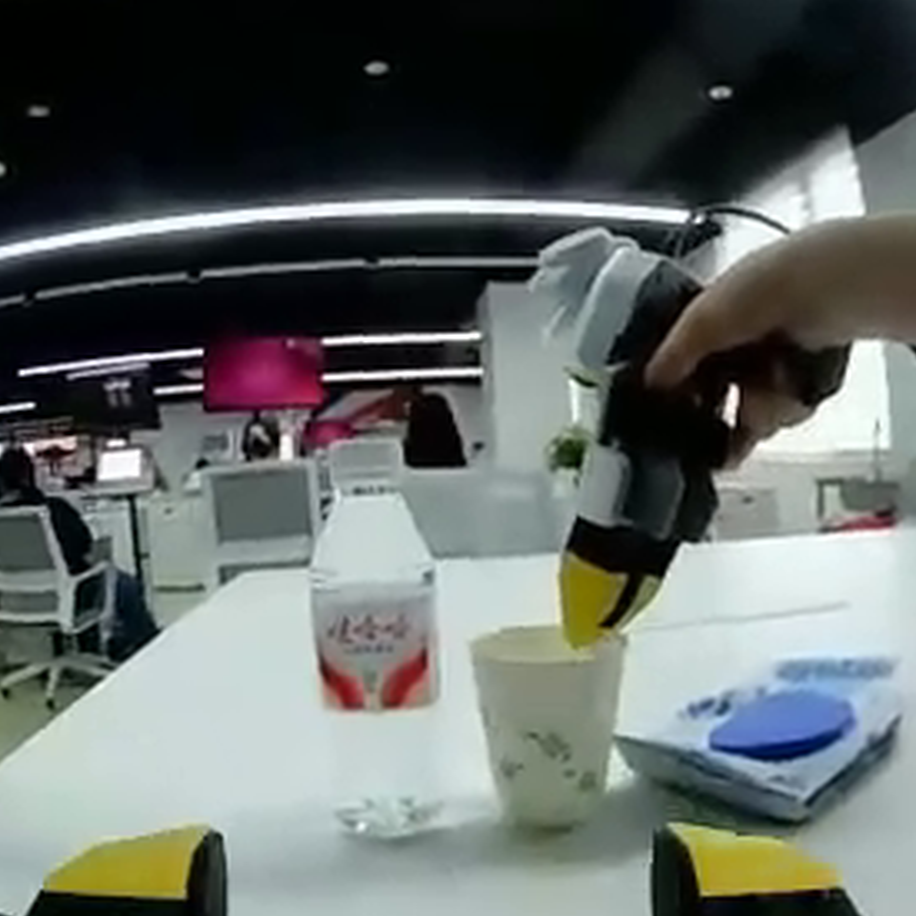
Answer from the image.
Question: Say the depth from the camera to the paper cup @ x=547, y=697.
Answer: 284 mm.

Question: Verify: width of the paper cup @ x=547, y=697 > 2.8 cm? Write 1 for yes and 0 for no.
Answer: 1

